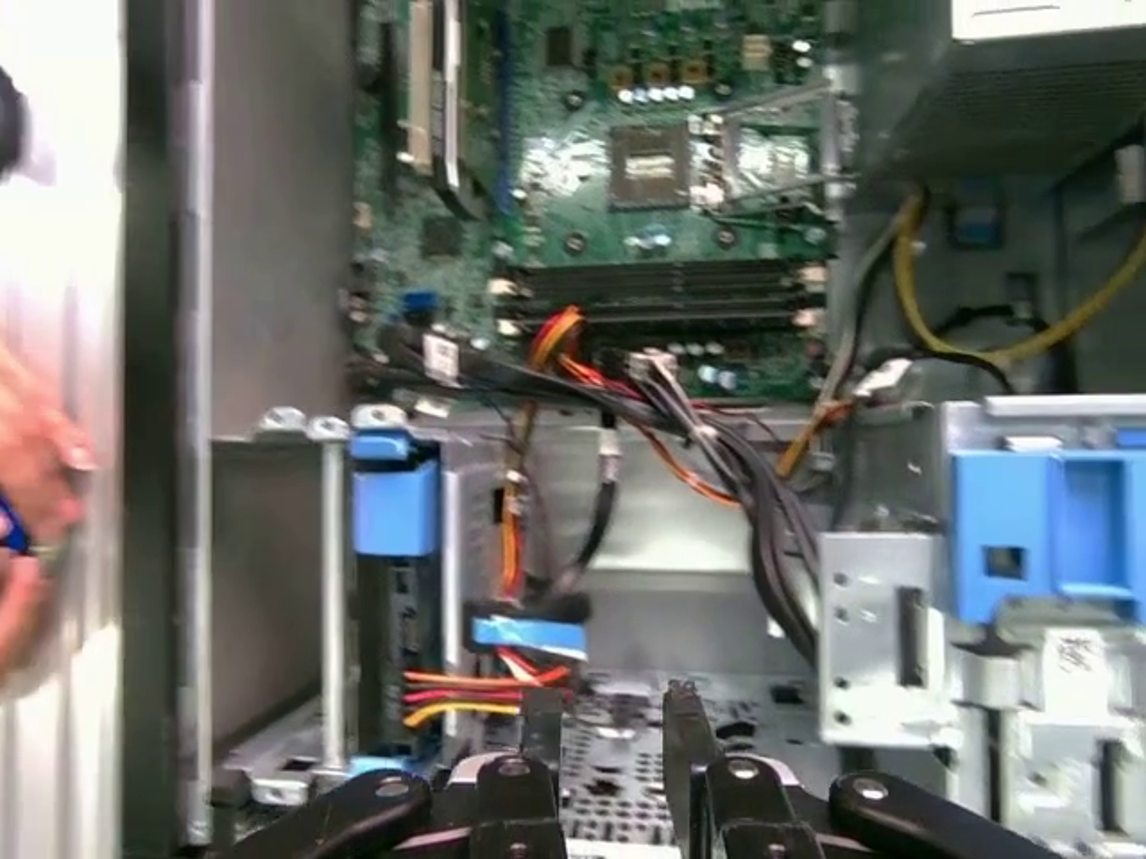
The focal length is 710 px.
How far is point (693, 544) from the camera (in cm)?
36.9
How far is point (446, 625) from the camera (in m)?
0.236
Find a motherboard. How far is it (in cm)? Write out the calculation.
Position in the image: (602, 156)
Opposite edges: (359, 201), (819, 201)
Size in pixels = 819 − 359 = 460 px
Real size ≈ 23.6 cm
Depth = focal length × real size ÷ size in pixels = 710 × 23.6 ÷ 460 = 36.4 cm
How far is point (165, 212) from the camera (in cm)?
22.4
